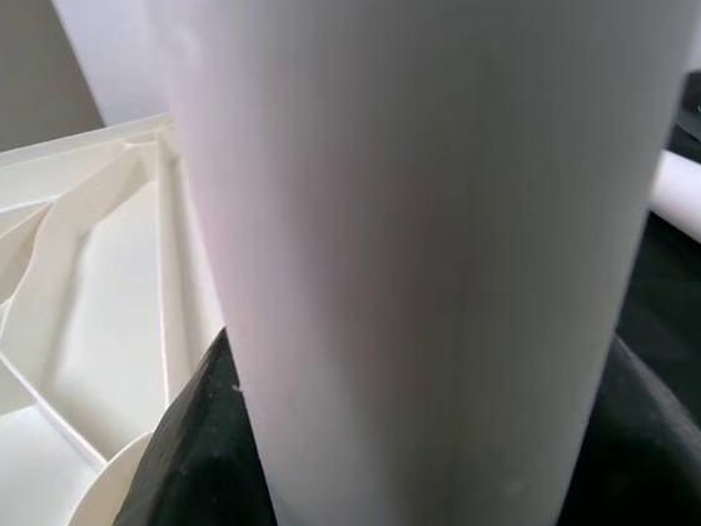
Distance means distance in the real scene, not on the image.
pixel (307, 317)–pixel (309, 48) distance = 1.1 inches
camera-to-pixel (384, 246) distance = 2.1 inches
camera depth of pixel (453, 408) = 2.4 inches
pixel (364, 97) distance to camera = 1.9 inches
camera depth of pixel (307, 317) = 2.3 inches
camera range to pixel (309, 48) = 1.8 inches
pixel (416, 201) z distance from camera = 2.0 inches
